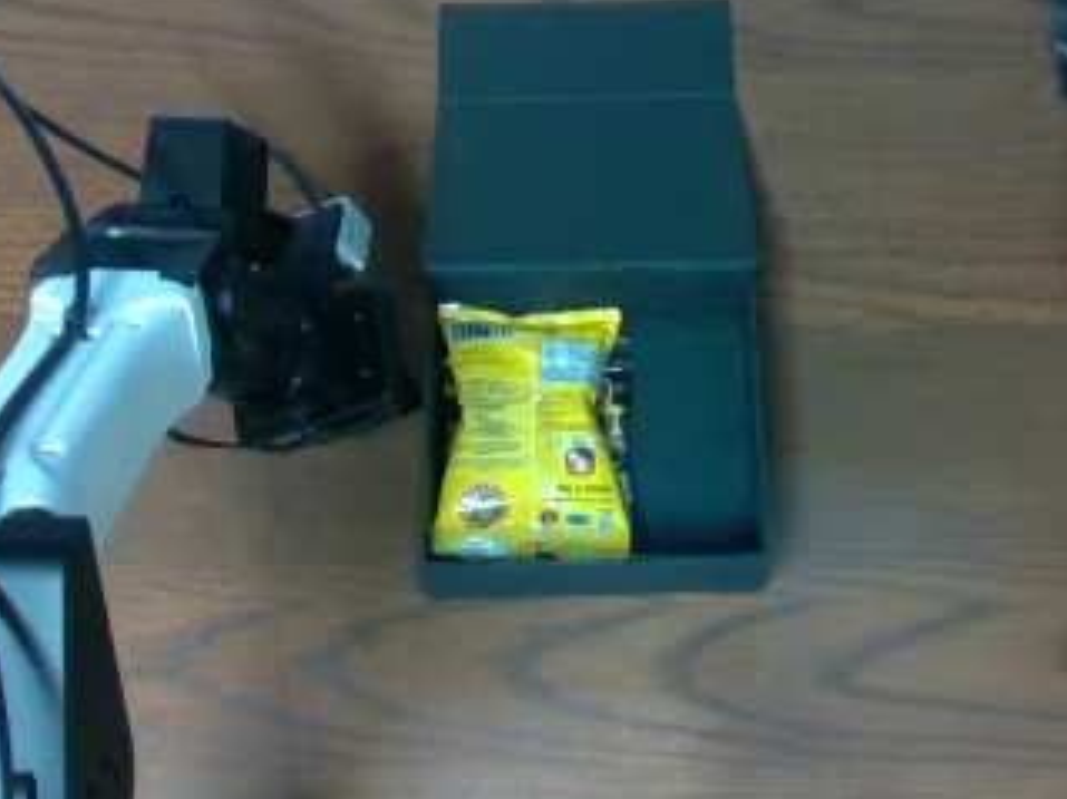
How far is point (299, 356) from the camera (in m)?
0.765
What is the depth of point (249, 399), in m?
0.766
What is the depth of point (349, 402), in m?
0.794
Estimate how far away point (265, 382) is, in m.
0.753
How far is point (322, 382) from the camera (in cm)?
78.5
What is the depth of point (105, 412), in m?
0.542
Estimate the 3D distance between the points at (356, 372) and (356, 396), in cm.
1.3
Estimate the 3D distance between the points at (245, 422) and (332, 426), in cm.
5.0
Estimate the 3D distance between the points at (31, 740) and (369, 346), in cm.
36.6
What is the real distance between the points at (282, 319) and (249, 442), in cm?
9.3
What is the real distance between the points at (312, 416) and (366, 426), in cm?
3.0
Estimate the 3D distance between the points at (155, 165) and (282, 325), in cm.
9.8
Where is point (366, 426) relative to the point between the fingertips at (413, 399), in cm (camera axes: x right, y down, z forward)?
-1.2, 1.5, -8.2
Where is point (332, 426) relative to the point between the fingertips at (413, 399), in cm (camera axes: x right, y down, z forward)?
-3.0, 1.5, -8.3
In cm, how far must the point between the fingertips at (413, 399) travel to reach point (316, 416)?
10.2
